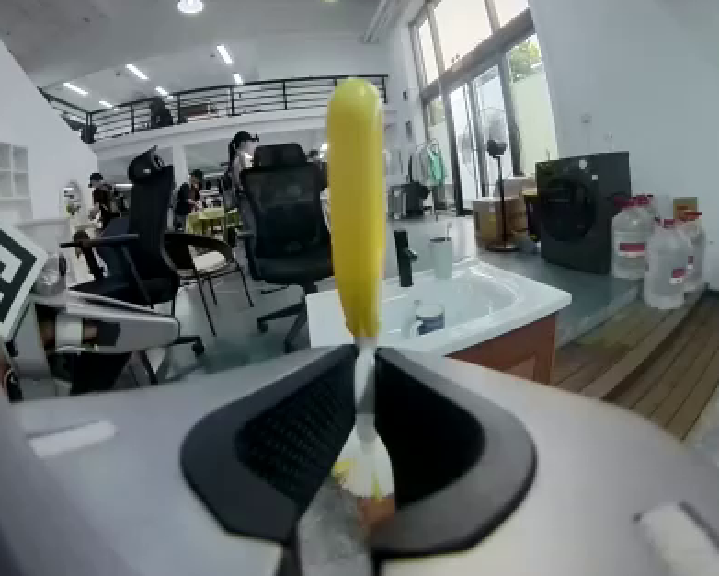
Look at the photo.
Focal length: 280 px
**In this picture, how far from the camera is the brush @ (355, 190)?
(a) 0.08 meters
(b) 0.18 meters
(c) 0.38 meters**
a

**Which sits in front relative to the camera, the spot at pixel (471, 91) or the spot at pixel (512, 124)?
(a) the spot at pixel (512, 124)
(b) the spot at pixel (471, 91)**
a

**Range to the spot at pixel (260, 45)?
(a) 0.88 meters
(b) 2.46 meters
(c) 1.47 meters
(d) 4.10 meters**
d

